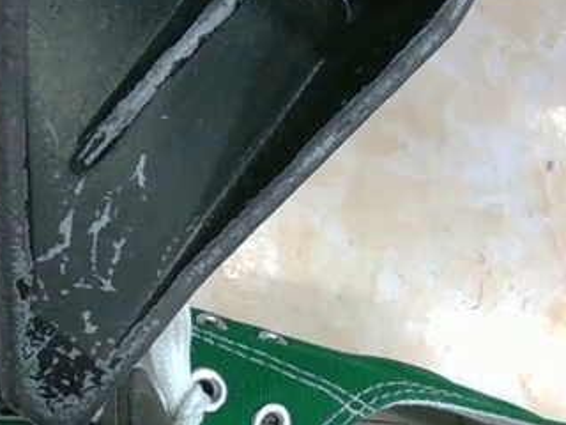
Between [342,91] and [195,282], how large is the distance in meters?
0.032

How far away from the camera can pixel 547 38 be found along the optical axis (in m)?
0.342

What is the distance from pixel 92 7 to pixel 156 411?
6.2 cm

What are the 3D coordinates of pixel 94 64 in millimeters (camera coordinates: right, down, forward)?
(-23, -18, 94)

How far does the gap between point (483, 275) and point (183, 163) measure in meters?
0.213

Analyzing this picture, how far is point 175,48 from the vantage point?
0.322 feet

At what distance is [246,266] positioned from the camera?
9.76 inches

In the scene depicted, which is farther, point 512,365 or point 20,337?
point 512,365

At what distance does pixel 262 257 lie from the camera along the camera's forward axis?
0.825 feet

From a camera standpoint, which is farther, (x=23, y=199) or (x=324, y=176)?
(x=324, y=176)

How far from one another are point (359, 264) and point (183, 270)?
0.170 metres

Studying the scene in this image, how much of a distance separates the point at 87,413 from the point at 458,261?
0.694 ft

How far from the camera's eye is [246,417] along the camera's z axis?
164 millimetres

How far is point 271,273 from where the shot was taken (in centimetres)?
25.1

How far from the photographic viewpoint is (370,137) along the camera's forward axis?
0.285 m

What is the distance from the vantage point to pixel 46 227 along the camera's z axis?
9.3 cm

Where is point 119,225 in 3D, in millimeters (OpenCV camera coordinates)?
(-21, 2, 99)

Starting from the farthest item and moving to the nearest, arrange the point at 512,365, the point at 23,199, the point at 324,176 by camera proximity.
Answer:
the point at 512,365 > the point at 324,176 > the point at 23,199

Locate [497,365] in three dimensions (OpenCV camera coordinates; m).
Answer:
(0.074, 0.055, 0.289)

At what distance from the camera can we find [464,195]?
0.986ft

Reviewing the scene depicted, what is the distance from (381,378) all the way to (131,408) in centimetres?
8.1

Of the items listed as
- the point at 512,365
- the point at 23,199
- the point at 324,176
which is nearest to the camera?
the point at 23,199

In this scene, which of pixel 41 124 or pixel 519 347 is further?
pixel 519 347
